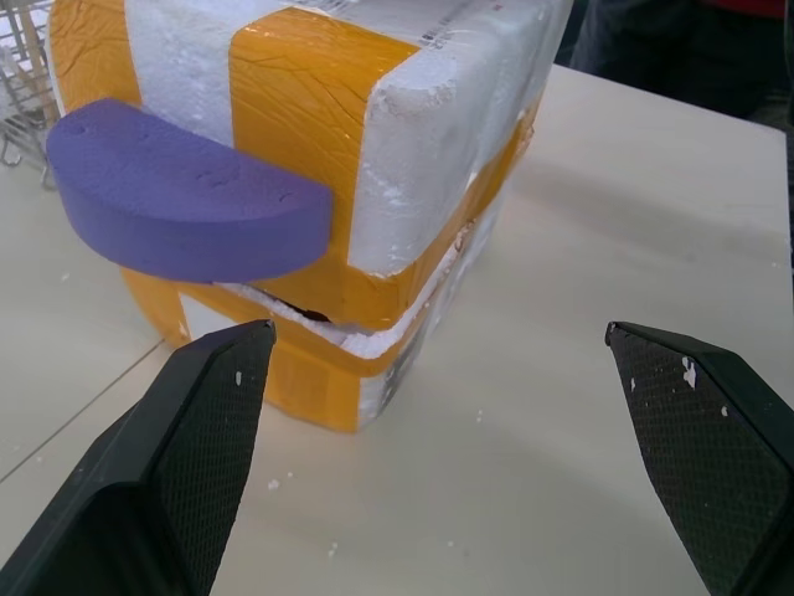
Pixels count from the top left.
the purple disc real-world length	7.7 centimeters.
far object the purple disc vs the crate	The crate.
